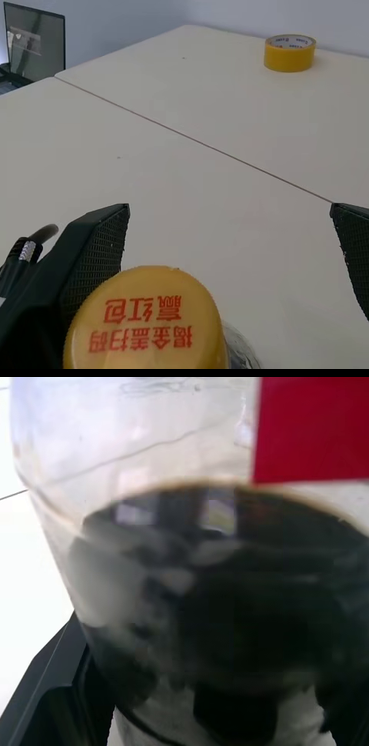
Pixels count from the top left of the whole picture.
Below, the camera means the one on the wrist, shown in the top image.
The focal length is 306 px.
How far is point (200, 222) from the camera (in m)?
0.278
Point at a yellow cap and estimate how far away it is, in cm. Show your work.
Pixel: (144, 323)
Edge pixels: (74, 317), (220, 317)
Apparent size = 220 - 74 = 146 px
True size: about 2.9 cm
Distance from the camera = focal length * true size / apparent size = 306 * 2.9 / 146 = 6.1 cm
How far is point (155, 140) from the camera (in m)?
0.382
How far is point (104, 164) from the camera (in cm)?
35.1
